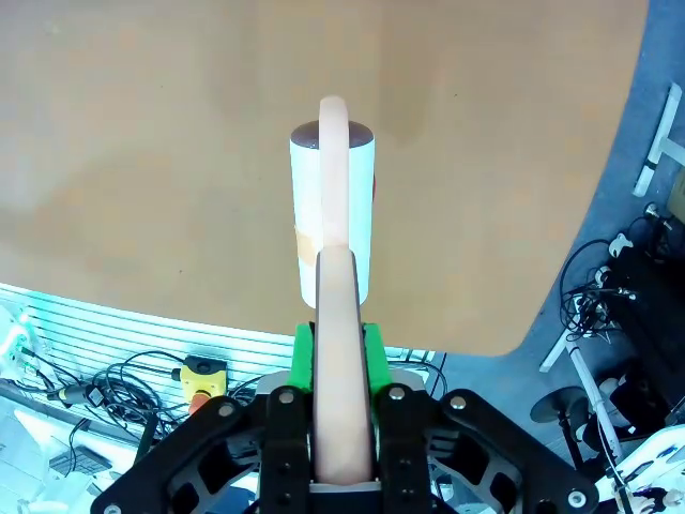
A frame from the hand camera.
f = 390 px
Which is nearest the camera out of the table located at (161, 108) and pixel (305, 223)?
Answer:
pixel (305, 223)
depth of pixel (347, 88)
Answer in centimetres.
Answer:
33.2 cm
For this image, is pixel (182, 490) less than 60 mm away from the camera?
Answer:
no
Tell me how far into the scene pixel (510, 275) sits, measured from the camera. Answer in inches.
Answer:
17.6 in
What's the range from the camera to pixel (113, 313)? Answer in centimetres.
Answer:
60.2 cm
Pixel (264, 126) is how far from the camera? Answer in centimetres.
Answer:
35.3 cm
